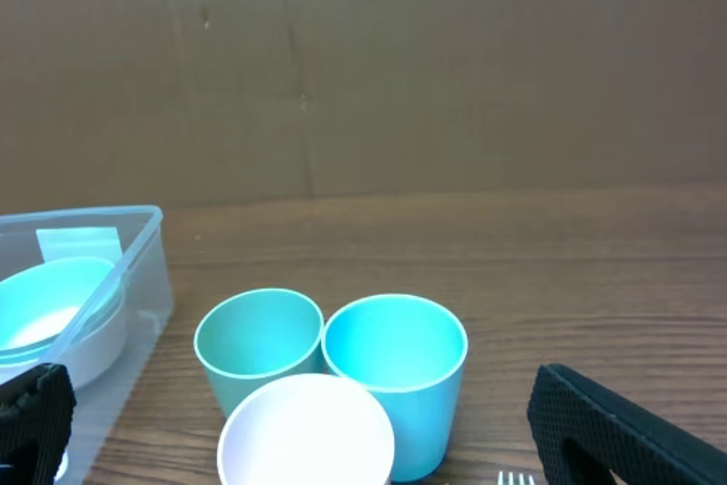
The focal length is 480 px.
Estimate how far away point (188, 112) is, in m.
0.61
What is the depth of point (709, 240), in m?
0.44
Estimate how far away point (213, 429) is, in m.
0.32
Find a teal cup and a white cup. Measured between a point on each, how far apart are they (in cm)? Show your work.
Teal cup: at (396, 336), depth ~ 29.5 cm
White cup: at (307, 433), depth ~ 22.3 cm
Offset across the image ~ 6.2 cm
Depth offset = 29.5 - 22.3 = 7.2 cm
Straight-line distance = sqrt(offset across the image**2 + depth offset**2) = sqrt(6.2**2 + 7.2**2) = 9.5 cm
